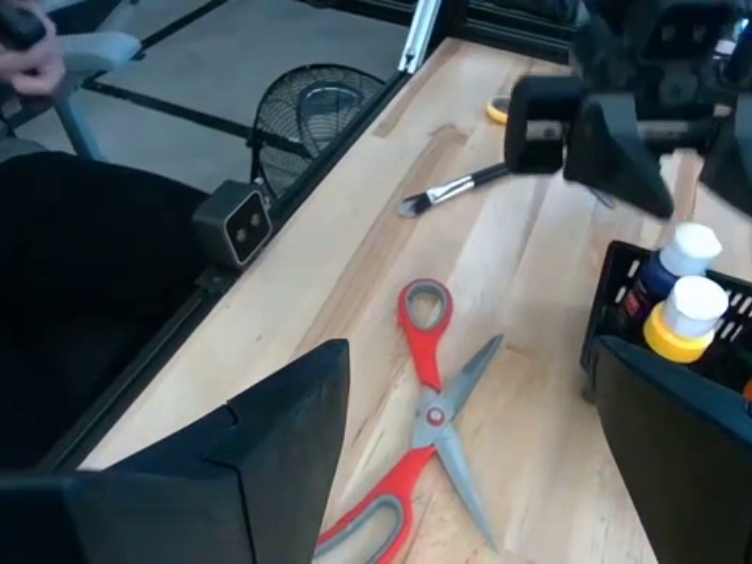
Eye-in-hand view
the paint bottles located at 751,336 along-axis distance ahead of gripper: 7.0 inches
the paint bottles located at 751,336 lateral offset from jaws: right 7.1 inches
